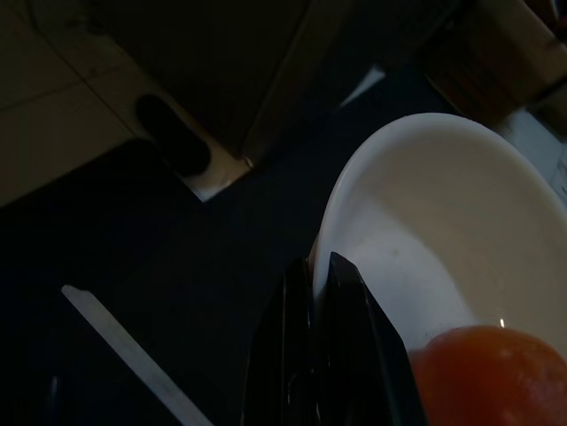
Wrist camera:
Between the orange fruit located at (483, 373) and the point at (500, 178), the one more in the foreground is the orange fruit located at (483, 373).
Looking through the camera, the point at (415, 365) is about 12.3 cm away.
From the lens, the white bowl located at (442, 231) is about 15.8 cm away.
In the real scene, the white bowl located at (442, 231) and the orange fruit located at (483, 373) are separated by 6.3 cm, point to point.
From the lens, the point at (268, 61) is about 59.0 cm away.
